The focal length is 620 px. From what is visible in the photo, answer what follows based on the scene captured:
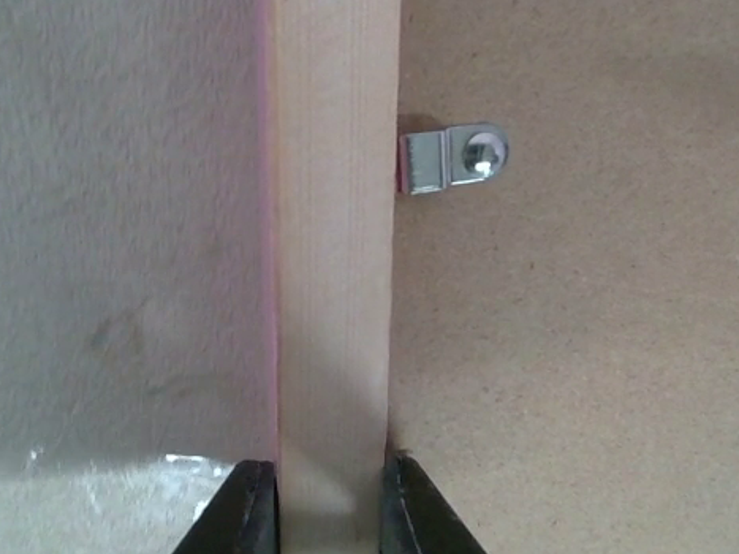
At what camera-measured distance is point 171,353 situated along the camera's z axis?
94 millimetres

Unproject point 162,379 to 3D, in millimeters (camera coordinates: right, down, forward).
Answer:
(-32, 16, 94)

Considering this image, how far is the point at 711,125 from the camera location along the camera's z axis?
0.310 feet

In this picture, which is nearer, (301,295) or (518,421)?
(301,295)

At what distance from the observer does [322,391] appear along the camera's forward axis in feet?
0.263

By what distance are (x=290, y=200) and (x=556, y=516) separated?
0.250ft

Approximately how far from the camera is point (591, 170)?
92 mm

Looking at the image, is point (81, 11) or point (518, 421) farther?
point (518, 421)

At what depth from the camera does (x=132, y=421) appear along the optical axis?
95mm

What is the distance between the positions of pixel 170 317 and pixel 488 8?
0.062m

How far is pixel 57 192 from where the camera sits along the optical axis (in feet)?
0.270

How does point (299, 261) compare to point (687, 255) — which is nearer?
point (299, 261)

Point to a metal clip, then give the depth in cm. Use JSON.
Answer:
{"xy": [453, 159], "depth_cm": 8.4}

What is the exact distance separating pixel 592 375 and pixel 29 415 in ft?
0.292

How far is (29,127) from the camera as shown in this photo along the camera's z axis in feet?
0.259

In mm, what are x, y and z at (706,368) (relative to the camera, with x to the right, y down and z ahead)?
(56, 15, 108)

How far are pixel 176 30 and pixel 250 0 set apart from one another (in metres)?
0.011

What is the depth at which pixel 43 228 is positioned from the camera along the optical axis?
3.28 inches
